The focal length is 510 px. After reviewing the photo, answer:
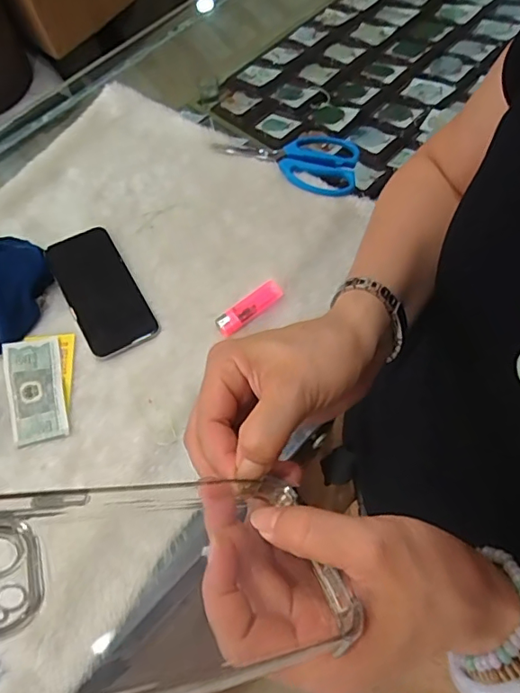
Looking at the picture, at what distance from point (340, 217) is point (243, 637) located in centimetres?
50.1

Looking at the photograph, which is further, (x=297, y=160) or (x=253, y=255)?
(x=297, y=160)

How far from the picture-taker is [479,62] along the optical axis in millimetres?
857

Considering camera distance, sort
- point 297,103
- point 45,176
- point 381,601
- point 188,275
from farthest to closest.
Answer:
point 297,103
point 45,176
point 188,275
point 381,601

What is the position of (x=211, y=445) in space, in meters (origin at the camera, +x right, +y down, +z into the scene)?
(-0.024, 0.050, 0.257)

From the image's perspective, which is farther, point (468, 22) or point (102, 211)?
point (468, 22)

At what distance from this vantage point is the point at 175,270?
0.58 m

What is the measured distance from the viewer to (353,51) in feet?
2.99

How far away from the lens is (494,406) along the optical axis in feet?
1.20

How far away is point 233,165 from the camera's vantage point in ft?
2.10

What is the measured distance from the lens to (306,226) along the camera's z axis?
608mm

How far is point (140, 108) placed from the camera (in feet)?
2.22

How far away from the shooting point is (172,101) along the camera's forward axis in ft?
3.21

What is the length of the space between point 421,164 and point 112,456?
38.2 centimetres

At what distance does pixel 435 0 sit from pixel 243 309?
2.651 feet

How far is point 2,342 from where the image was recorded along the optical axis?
53.2cm

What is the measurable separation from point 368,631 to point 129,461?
0.34 meters

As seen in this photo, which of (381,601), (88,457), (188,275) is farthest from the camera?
(188,275)

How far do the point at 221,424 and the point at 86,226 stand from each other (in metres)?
0.43

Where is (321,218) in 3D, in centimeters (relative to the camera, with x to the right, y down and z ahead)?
(7.4, -15.4, 61.2)

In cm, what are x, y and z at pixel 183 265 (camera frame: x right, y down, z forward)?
(-8.7, -9.3, 58.2)

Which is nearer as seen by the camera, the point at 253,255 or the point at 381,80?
the point at 253,255

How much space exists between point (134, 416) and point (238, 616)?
0.33 m
